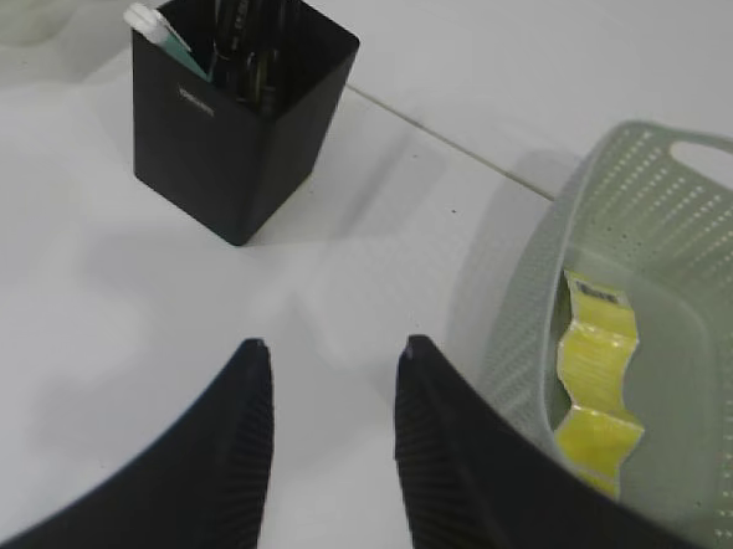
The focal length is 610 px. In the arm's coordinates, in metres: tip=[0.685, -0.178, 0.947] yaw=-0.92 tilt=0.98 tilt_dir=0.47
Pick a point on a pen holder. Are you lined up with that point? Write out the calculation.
Pen holder: pixel (226, 163)
Going straight down, the gripper lands at: (226, 482)
Offset right in the picture ~ -0.016 m
Offset up in the picture ~ 0.126 m
Picture right, in the arm's axes = (cos(yaw), sin(yaw)) = (cos(-0.92), sin(-0.92)) = (0.606, -0.796)
Picture up, in the arm's axes = (-sin(yaw), cos(yaw)) = (0.796, 0.606)
Move = offset right * picture right + offset up * picture up = -0.016 * (0.606, -0.796) + 0.126 * (0.796, 0.606) = (0.091, 0.089) m
New position = tip + move = (0.685, -0.178) + (0.091, 0.089) = (0.776, -0.089) m
Distance to move = sqrt(0.091**2 + 0.089**2) = 0.127 m
Lined up (within 0.02 m)? 0.127 >= 0.02, so no
